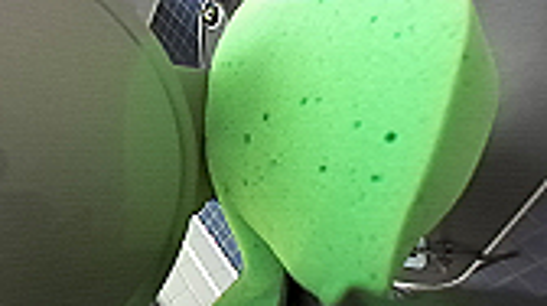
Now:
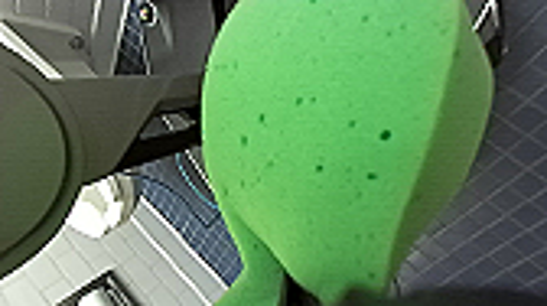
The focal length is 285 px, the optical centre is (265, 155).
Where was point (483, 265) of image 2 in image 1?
out of view
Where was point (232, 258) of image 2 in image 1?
hidden
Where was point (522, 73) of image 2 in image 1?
out of view
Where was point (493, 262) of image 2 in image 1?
out of view
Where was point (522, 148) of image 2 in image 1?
out of view
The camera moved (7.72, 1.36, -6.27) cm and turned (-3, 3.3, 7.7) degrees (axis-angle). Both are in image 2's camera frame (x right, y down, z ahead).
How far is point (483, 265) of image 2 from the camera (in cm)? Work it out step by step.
In image 1: out of view, so can't triangulate
Estimated depth ≈ 70.2 cm
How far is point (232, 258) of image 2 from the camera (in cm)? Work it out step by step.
In image 1: hidden, so can't triangulate
Estimated depth ≈ 112.7 cm
